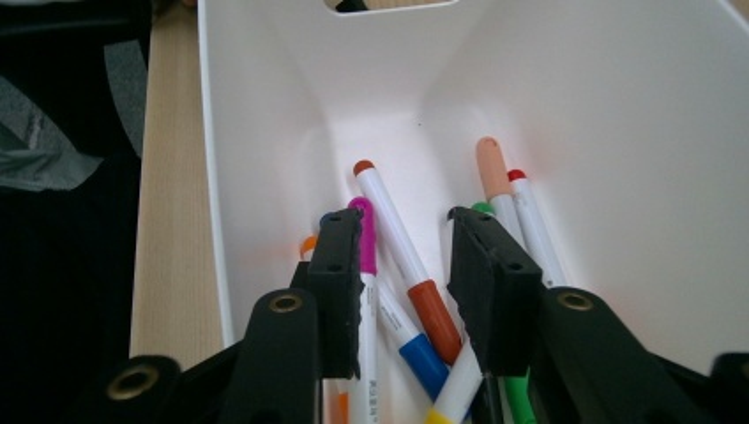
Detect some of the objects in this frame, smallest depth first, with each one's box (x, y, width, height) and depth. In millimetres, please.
white plastic bin: [200, 0, 549, 373]; 183 mm
marker pen: [424, 339, 58, 85]; 183 mm
marker pen: [442, 201, 61, 223]; 187 mm
marker pen: [378, 284, 71, 117]; 200 mm
marker pen: [353, 161, 108, 203]; 213 mm
marker pen: [509, 170, 58, 118]; 231 mm
marker pen: [477, 136, 48, 113]; 245 mm

